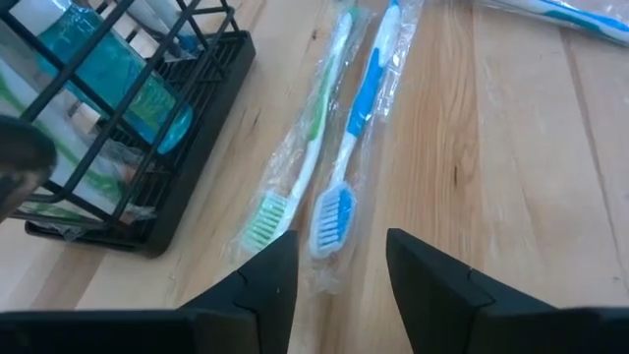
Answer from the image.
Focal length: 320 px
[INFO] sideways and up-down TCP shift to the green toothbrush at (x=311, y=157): Left by 1.3cm, up by 1.2cm.
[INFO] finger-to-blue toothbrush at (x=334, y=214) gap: 2.7cm.
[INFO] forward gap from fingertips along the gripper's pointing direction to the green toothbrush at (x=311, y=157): 5.5cm.
